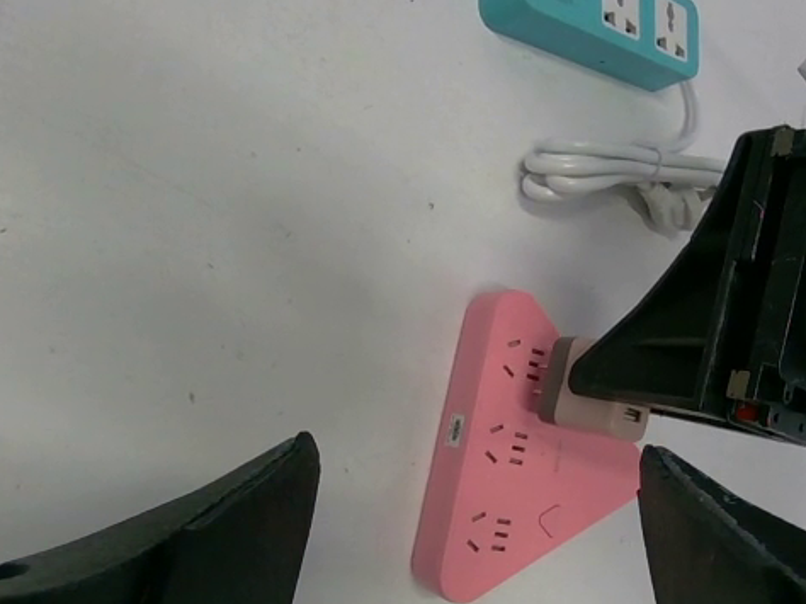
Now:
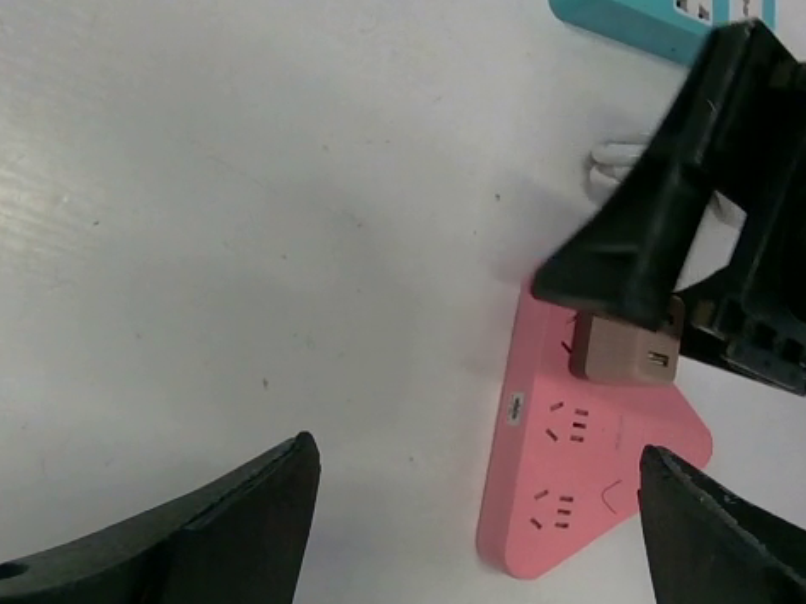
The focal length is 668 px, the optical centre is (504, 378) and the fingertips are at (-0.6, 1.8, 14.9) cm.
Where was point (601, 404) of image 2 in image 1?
[541, 428]
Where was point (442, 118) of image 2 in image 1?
[374, 125]
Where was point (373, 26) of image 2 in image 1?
[300, 31]
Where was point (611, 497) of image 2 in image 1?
[548, 522]
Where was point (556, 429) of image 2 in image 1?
[496, 452]
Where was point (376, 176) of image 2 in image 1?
[306, 183]
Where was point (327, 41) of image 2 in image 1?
[252, 45]
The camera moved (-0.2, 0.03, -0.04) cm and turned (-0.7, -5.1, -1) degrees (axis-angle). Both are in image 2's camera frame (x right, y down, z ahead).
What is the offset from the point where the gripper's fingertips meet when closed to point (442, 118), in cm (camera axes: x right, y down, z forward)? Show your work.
In image 1: (374, 125)
Lens distortion: small
Without the rotation = (374, 125) rotated by (0.7, 5.1, 1) degrees = (439, 117)
Disparity in x = 439 − 442 = -3 px, too small to triangulate
Depth by eye ≈ 30.3 cm
Right of the camera = (x − centre x) × depth ÷ focal length = (442 − 504) × 30.3 ÷ 668 = -2.8 cm
Down from the camera = (y − centre y) × depth ÷ focal length = (118 − 378) × 30.3 ÷ 668 = -11.8 cm
Offset = (right, down, depth) − fingertips = (-2.8, -11.8, 30.3) − (-0.6, 1.8, 14.9) = (-2.2, -13.6, 15.4) cm
If I closed now, would that point be between the fingertips? no
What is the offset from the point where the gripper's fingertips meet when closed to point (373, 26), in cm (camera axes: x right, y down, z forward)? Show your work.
In image 1: (300, 31)
Lens distortion: small
Without the rotation = (300, 31) rotated by (0.7, 5.1, 1) degrees = (368, 26)
Disparity in x = 368 − 373 = -5 px, too small to triangulate
Depth by eye ≈ 28.0 cm
Right of the camera ≈ -5.6 cm
Down from the camera ≈ -14.9 cm
Offset = (right, down, depth) − fingertips = (-5.6, -14.9, 28.0) − (-0.6, 1.8, 14.9) = (-5.0, -16.7, 13.1) cm
If I closed now, would that point be between the fingertips? no
